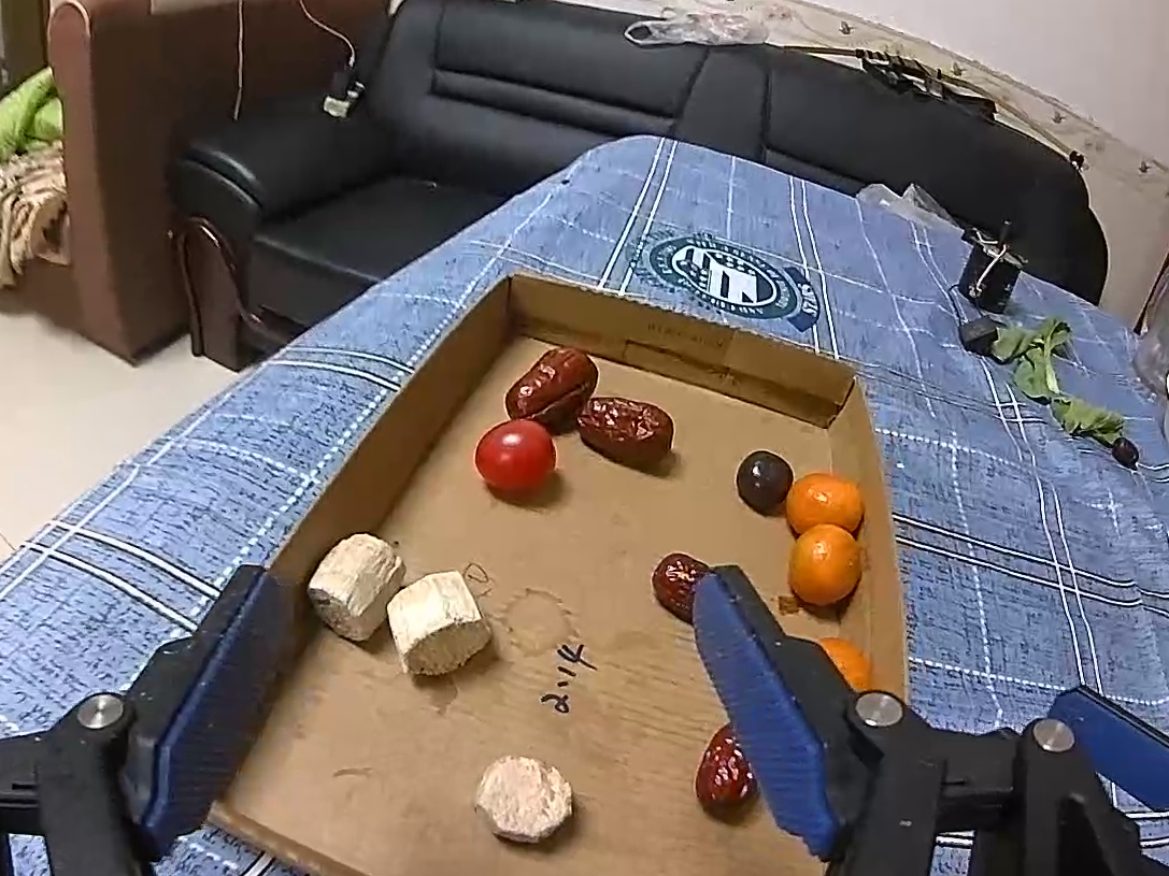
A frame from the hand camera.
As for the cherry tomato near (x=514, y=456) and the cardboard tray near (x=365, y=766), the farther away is the cherry tomato.
